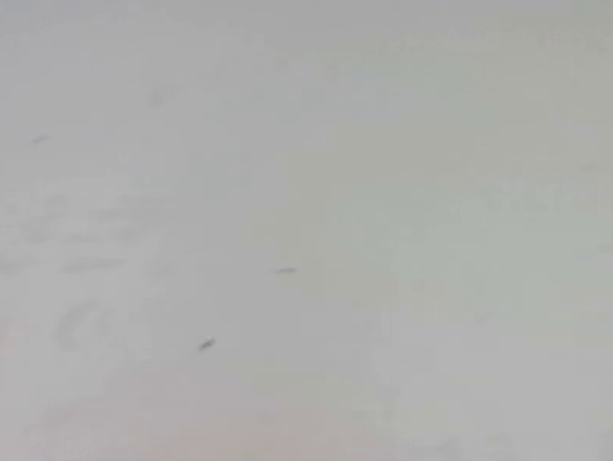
### which one is more distant the surface at (255, 229) or the surface at (132, 454)
Answer in a sentence.
The surface at (255, 229) is further away.

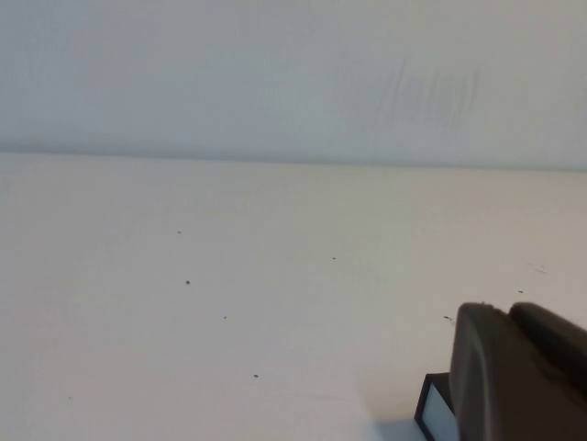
### which one is more distant the surface at (438, 192) or the surface at (59, 277)
Answer in a sentence.
The surface at (438, 192) is further away.

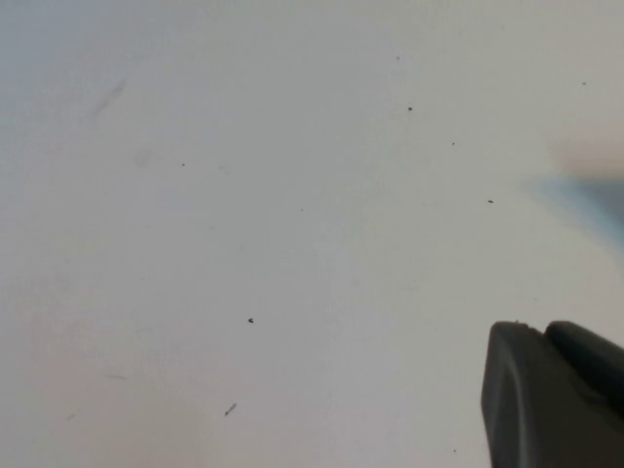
### which one is more distant the surface at (554, 17) or the surface at (136, 354)
Answer in a sentence.
The surface at (554, 17) is further away.

